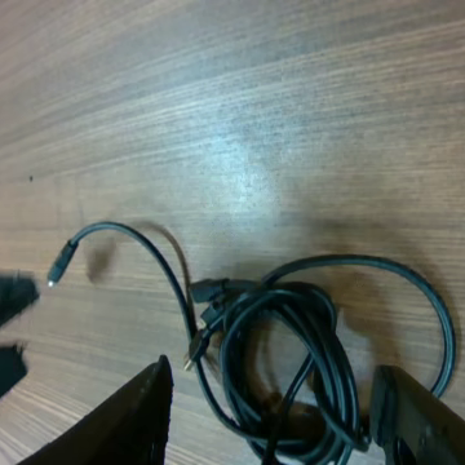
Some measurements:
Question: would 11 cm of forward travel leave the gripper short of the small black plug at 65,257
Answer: Yes

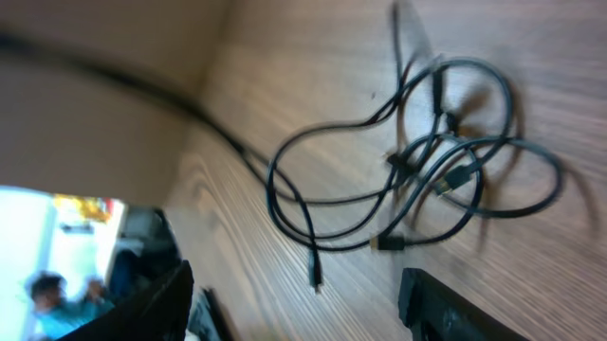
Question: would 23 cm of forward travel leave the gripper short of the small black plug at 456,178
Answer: No

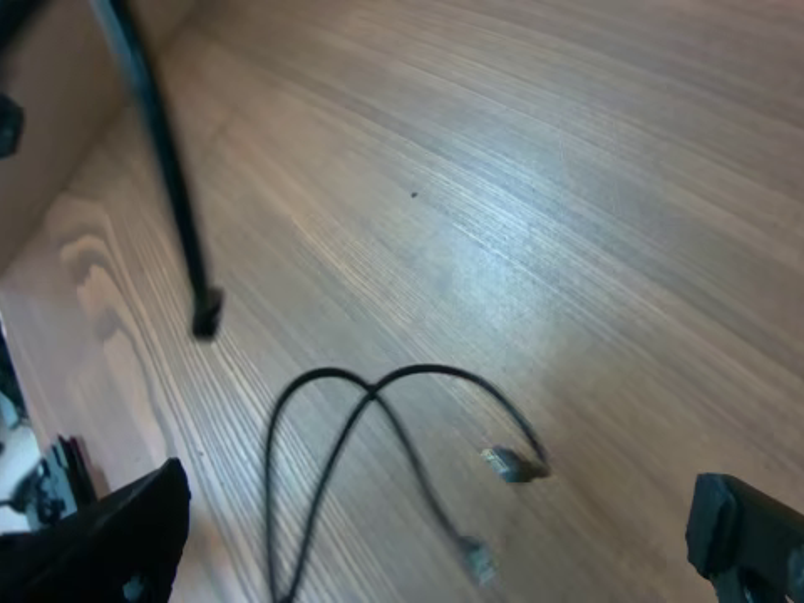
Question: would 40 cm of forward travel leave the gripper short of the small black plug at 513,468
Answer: No

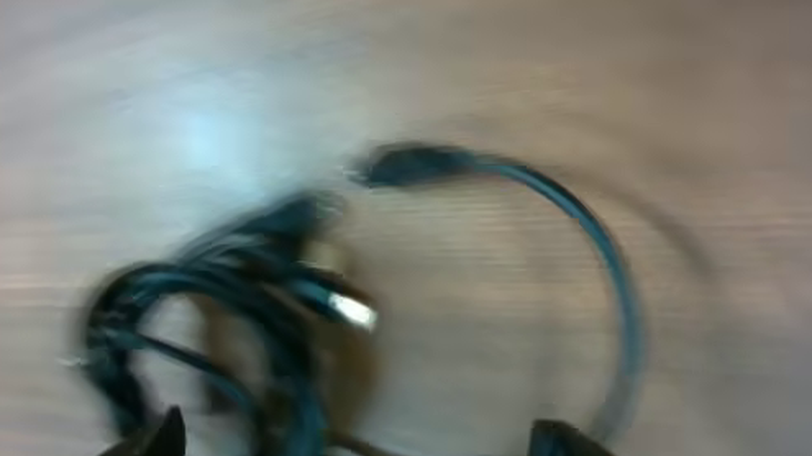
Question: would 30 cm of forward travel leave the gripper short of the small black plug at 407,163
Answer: No

